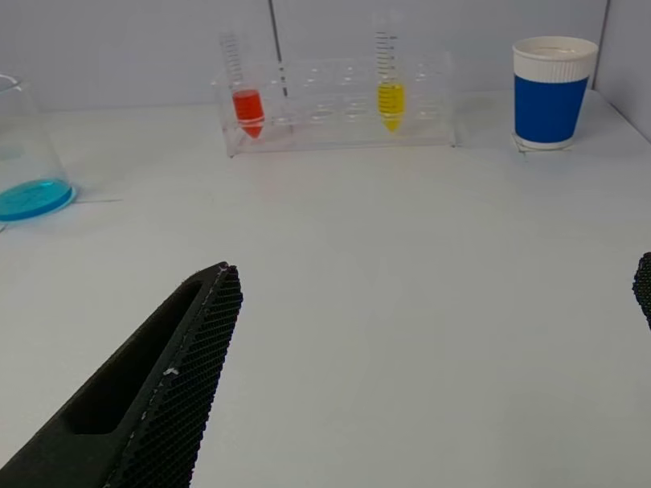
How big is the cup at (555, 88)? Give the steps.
True size: about 10.9 cm
Edge pixels: (555, 36), (555, 149)
Size in pixels = 149 - 36 = 113 px
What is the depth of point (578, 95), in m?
0.488
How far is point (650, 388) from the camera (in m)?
0.275
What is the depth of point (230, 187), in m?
0.483
